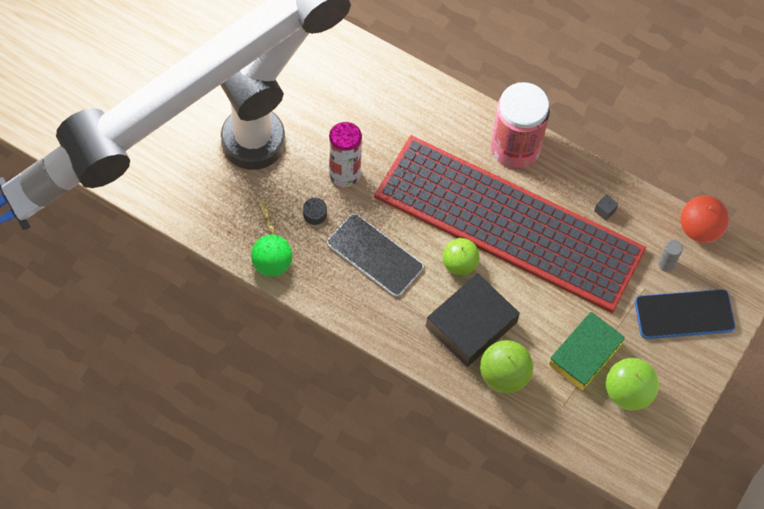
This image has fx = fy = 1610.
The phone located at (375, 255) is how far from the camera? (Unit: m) 2.60 m
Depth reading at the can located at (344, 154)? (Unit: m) 2.56 m
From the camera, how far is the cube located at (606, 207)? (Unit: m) 2.63 m
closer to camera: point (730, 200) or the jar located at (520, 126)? the jar located at (520, 126)
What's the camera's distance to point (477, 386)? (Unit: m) 2.52 m
